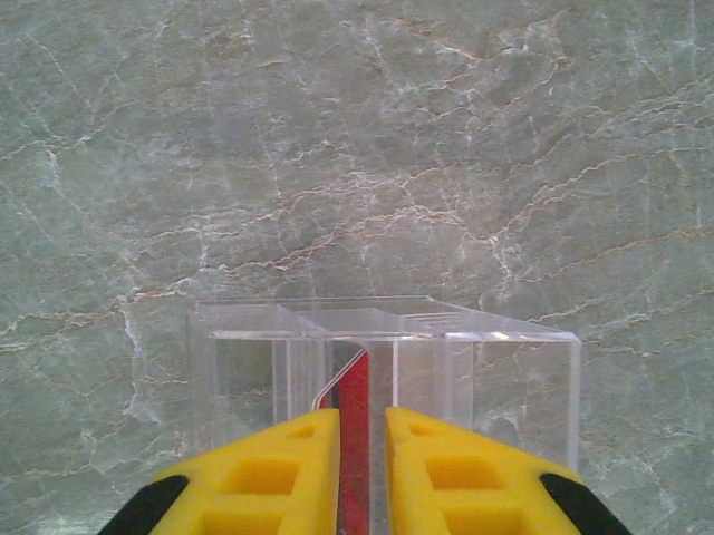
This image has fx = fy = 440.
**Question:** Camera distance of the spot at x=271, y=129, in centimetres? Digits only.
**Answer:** 16.5

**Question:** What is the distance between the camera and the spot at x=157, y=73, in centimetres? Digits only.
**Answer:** 15.9

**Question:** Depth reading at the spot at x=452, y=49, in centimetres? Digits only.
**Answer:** 17.2

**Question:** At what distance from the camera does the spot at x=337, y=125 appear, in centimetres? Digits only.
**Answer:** 16.8

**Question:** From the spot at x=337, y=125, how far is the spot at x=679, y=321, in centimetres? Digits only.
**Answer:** 17.0

